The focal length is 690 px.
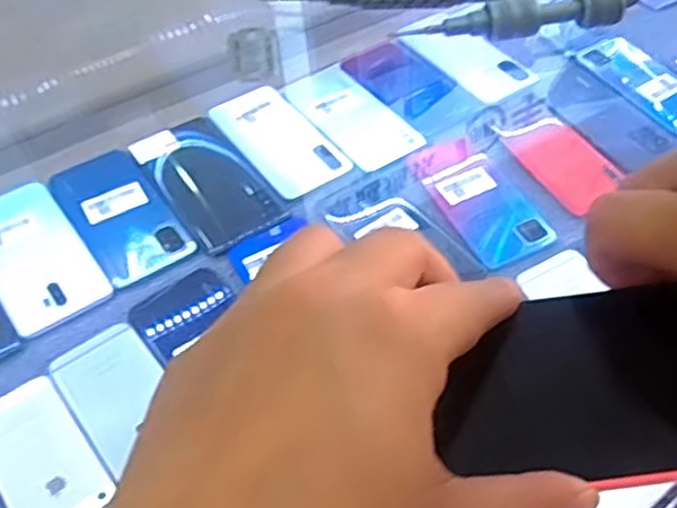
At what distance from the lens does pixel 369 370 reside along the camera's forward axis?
13.7cm

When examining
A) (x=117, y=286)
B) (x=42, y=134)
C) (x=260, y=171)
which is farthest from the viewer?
(x=42, y=134)

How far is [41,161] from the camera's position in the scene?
0.716m

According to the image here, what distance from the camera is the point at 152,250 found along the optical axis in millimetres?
609

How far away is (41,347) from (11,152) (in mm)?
240

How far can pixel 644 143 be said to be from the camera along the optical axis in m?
0.659

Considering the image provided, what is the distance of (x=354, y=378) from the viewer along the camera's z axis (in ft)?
0.447

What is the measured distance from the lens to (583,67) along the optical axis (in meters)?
0.746

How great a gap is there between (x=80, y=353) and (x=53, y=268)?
9.4 cm

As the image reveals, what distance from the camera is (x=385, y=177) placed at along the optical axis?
0.661 metres

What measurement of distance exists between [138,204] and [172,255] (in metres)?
0.078

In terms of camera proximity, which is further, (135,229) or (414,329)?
(135,229)

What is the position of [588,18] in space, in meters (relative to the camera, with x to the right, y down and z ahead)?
(0.118, -0.111, 0.317)

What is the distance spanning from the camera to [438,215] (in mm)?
622

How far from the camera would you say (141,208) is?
0.657 metres

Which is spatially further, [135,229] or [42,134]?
[42,134]

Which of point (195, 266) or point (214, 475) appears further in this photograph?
point (195, 266)

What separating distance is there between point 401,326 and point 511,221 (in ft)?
1.573

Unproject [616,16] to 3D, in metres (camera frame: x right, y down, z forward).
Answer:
(0.132, -0.113, 0.317)

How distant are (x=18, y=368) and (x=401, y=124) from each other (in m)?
0.394

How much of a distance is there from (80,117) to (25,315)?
0.255 m

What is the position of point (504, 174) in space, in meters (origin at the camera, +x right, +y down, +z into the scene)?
(0.158, -0.075, 0.640)

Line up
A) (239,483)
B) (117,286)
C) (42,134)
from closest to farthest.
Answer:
(239,483) < (117,286) < (42,134)
